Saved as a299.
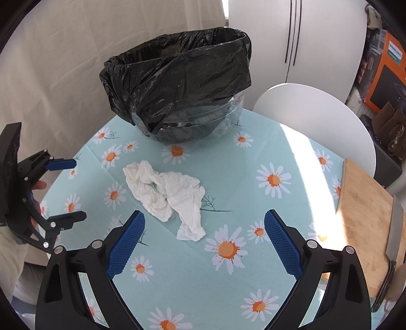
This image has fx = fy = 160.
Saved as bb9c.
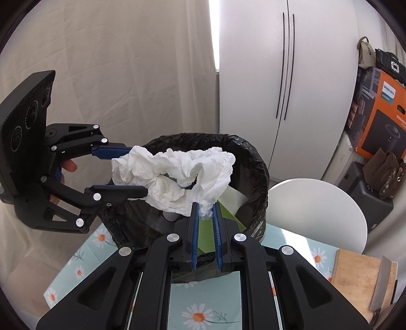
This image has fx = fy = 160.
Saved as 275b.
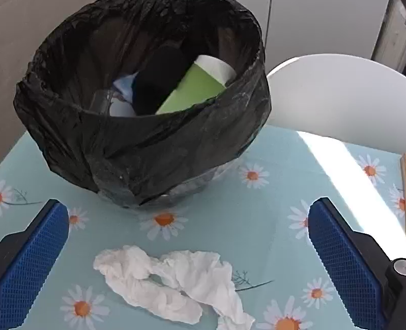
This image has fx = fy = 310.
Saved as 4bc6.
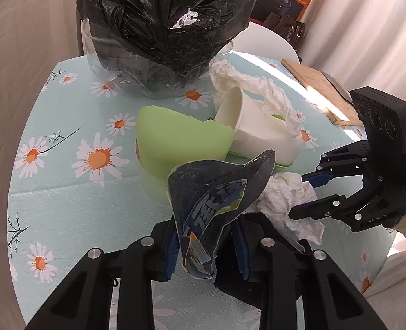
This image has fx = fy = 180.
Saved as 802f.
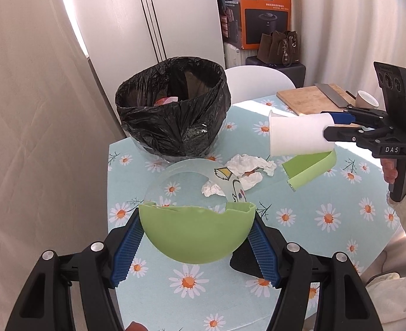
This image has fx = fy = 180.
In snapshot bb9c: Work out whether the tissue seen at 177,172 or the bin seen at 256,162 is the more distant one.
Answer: bin
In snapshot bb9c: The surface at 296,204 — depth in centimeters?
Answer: 35.6
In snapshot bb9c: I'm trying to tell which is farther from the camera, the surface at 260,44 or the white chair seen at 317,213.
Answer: surface at 260,44
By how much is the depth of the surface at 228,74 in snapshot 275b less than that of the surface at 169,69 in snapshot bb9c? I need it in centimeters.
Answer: 30.5
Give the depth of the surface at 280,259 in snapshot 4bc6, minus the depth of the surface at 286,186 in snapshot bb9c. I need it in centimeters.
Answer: -30.3
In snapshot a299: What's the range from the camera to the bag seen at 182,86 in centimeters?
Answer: 16.0
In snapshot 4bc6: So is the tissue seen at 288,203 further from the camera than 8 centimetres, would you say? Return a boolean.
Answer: true
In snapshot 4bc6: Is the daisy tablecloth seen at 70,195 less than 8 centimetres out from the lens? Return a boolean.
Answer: false
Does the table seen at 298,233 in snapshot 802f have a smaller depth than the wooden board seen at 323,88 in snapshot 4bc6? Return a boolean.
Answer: true
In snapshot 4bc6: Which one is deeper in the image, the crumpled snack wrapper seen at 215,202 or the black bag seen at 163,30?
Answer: black bag
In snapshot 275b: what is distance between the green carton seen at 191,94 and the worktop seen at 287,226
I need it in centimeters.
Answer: 19.7
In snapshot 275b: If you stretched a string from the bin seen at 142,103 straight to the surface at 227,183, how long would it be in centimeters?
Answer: 14.8
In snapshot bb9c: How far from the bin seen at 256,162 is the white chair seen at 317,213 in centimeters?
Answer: 28.1
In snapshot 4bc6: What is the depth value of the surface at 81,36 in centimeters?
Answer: 75.5
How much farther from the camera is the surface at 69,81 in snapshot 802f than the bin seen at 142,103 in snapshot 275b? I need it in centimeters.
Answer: 27.1
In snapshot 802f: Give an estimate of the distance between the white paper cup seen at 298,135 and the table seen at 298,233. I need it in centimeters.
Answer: 20.6
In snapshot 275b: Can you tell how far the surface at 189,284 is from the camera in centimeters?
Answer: 31.4
